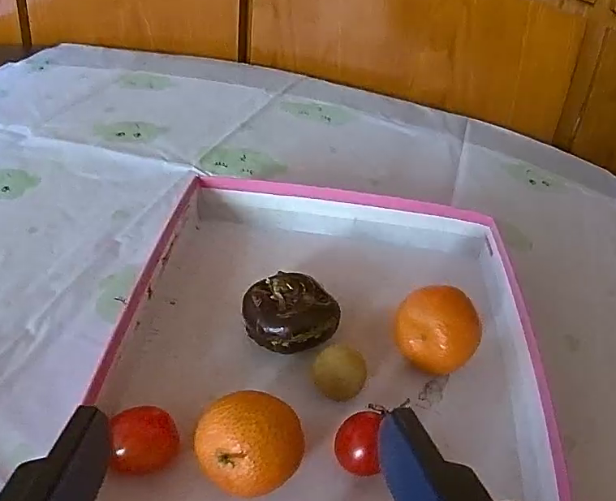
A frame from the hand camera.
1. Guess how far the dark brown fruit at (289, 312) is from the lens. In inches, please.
8.7 in, roughly.
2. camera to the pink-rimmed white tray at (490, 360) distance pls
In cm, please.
That's 24.4 cm.
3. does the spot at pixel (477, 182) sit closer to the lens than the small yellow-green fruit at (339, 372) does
no
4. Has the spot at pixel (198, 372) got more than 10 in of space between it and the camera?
no
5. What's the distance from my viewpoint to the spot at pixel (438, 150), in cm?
Roughly 42.5 cm from the viewpoint.
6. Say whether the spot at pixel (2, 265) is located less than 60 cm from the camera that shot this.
yes
